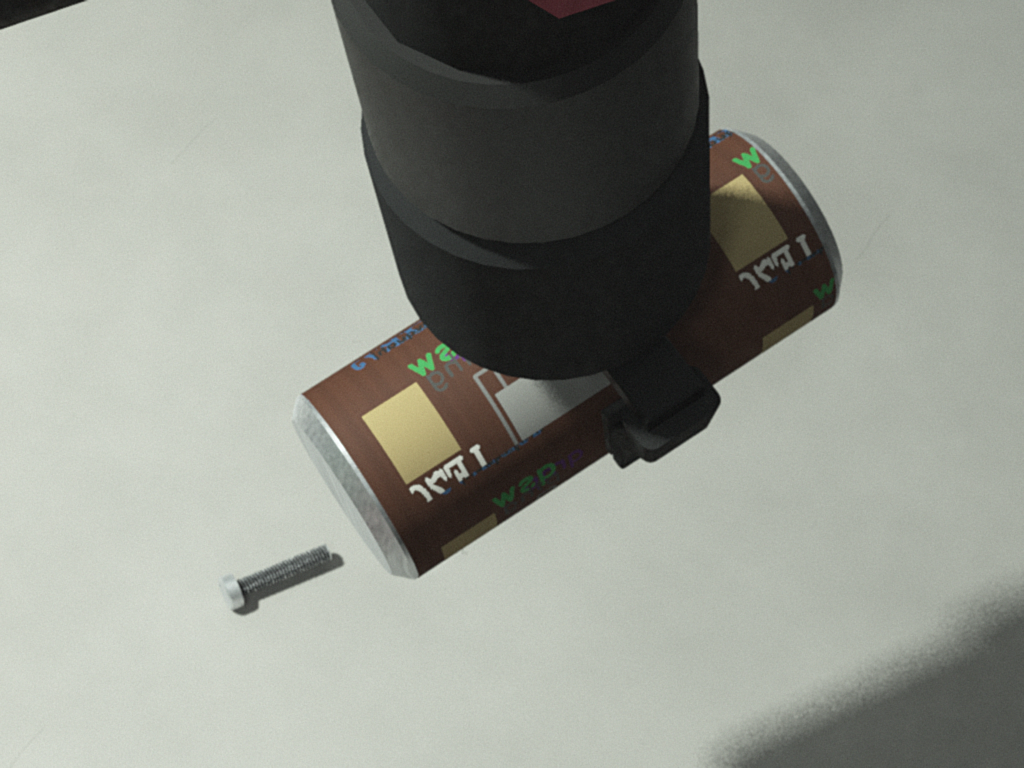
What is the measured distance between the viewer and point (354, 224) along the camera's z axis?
0.837 m

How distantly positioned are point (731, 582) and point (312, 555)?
0.138 m

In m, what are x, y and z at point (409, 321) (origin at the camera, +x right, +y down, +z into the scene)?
(-0.036, -0.022, 0.813)

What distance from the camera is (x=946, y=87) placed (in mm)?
891

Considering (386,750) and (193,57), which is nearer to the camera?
(386,750)

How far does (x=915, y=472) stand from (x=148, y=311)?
0.272 m

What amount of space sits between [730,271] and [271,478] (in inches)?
10.40

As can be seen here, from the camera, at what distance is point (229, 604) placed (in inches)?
29.08

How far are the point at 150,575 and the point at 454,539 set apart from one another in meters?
0.225

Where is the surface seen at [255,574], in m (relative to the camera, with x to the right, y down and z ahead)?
(-0.083, 0.061, 0.742)

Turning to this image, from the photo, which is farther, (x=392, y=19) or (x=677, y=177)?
(x=677, y=177)

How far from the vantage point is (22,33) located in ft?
2.888

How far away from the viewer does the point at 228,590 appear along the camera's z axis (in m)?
0.735

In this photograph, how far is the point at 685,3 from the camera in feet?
1.333

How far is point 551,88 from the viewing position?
0.397 m

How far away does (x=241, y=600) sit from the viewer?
0.738 metres

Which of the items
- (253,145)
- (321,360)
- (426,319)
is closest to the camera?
(426,319)
